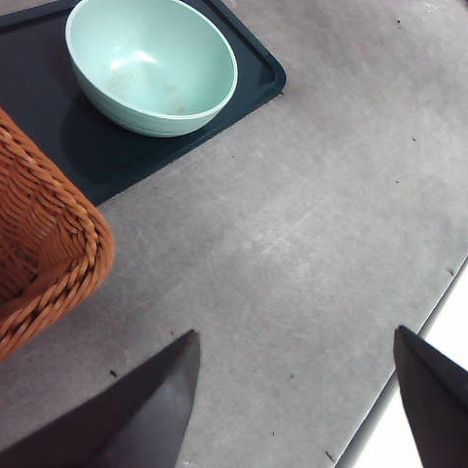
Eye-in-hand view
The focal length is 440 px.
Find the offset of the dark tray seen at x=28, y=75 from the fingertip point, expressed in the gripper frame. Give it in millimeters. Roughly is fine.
203 millimeters left, 66 millimeters up and 249 millimeters forward
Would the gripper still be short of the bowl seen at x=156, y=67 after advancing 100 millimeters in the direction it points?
yep
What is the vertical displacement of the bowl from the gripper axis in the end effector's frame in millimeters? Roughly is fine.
72 millimeters up
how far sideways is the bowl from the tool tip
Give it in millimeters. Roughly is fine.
123 millimeters left
